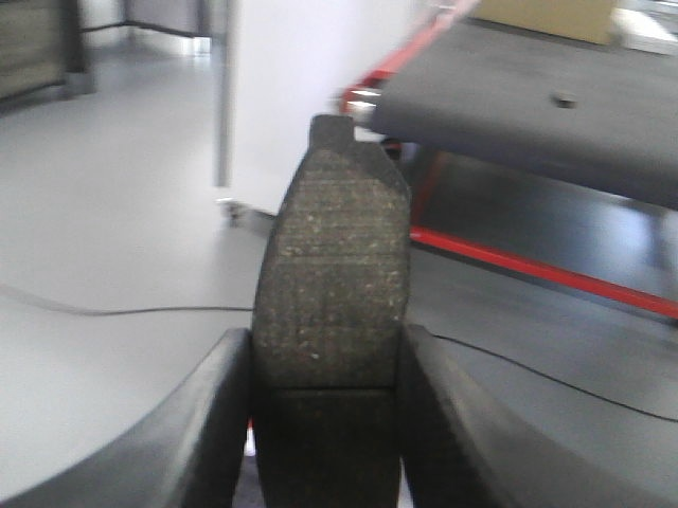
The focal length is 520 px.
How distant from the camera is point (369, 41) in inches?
59.89

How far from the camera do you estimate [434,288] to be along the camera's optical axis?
1923 mm

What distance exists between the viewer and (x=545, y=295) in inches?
77.33

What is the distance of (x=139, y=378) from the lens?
1.428 metres

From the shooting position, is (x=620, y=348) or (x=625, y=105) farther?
(x=620, y=348)

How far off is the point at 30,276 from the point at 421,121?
1370mm

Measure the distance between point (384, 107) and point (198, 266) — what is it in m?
1.033

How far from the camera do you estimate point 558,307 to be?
1.918 m

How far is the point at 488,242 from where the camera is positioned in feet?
7.010

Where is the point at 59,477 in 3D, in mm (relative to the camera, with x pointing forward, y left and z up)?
(67, 34, -31)

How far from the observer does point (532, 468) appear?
6.9cm

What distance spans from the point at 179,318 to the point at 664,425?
1.474m

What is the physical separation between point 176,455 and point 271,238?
53mm

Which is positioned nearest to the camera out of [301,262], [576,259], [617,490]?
[617,490]

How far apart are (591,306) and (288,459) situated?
209.7 cm

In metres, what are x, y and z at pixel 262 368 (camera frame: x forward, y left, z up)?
(0.114, 0.014, -0.030)

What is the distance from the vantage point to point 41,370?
55.33 inches

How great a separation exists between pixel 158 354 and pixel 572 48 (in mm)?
1531

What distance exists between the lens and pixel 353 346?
113mm

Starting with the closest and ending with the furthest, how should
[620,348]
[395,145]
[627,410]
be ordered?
[395,145] → [627,410] → [620,348]

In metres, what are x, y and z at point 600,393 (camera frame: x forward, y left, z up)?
(1.596, -0.834, -0.490)

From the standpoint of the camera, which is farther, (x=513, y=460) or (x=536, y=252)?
(x=536, y=252)

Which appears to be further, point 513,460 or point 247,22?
point 247,22
